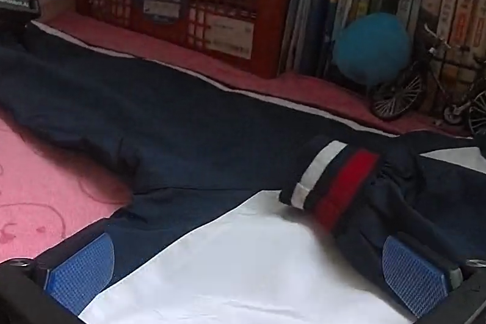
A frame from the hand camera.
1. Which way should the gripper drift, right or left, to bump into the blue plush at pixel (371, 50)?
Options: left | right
right
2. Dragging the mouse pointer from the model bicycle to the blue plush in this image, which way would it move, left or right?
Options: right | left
left
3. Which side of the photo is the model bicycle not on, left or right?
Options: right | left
left
